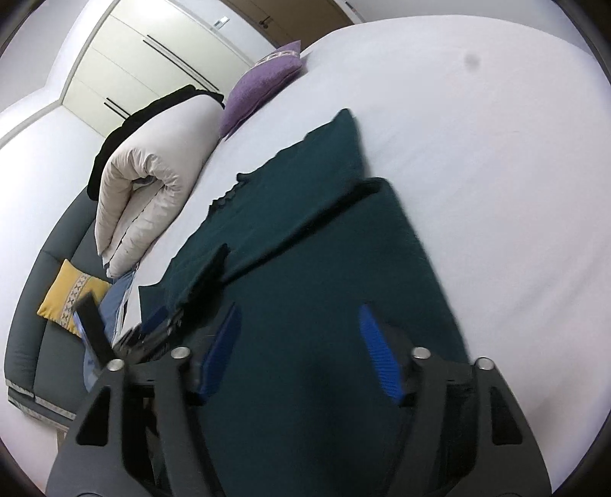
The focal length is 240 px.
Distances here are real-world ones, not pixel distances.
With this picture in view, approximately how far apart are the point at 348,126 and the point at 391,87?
0.12 meters

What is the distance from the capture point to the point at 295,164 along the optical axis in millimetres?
330

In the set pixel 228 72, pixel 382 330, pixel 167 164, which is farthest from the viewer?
pixel 228 72

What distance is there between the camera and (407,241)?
165mm

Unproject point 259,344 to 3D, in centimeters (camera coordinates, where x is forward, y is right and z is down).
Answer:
(20.2, -4.0, 8.9)

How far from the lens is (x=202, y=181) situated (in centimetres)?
77.8

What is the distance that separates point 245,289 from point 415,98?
33.7 centimetres

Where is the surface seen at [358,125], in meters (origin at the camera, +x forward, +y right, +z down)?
(0.300, 0.080, -0.175)

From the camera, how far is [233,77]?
218.2 cm

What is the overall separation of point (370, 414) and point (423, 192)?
0.17m

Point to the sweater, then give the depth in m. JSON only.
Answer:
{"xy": [306, 249], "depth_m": 0.230}

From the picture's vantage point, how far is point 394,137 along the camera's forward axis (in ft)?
0.79

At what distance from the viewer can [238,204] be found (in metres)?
0.40

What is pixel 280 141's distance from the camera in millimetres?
454

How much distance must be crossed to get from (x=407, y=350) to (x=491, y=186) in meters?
0.15

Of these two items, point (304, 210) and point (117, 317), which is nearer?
point (304, 210)

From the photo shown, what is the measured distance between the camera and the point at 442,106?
211 millimetres

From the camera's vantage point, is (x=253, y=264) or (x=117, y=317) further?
(x=117, y=317)

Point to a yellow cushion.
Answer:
[71, 294]
